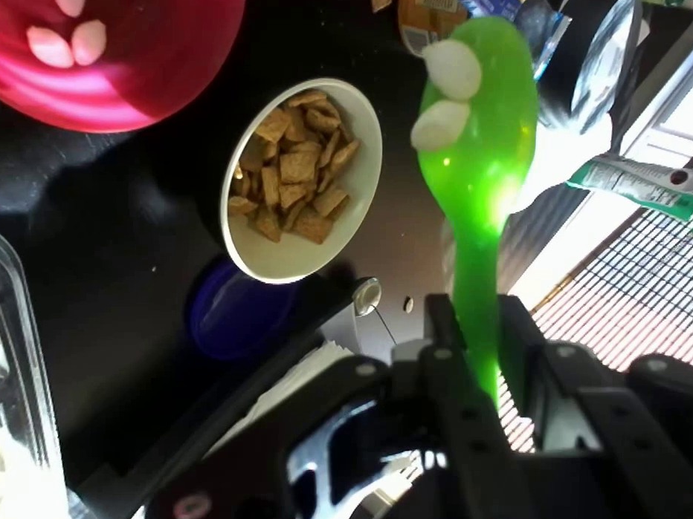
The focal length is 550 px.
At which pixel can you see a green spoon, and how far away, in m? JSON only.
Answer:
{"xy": [486, 154], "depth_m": 0.146}

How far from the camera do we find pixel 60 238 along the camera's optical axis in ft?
0.909

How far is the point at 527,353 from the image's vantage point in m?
0.132

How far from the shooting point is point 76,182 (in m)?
0.270

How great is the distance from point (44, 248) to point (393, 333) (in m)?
0.388

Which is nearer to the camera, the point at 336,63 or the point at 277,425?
the point at 277,425

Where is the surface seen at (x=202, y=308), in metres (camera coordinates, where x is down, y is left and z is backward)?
(0.033, 0.095, -0.367)

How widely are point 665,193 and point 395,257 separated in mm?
444

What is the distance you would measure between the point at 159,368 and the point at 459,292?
0.876 ft

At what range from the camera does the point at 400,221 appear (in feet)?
1.653

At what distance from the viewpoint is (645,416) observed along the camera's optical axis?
0.305 feet

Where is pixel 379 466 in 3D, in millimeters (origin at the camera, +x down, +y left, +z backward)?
(46, -7, -121)

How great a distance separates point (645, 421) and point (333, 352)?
34.8cm

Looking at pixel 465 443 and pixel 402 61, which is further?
pixel 402 61

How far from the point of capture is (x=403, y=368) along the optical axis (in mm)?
128

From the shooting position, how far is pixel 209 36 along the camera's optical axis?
255mm

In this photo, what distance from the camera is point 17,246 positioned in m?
0.264

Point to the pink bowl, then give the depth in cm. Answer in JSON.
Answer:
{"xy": [181, 66], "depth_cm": 25.7}

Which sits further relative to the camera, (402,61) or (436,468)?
(402,61)
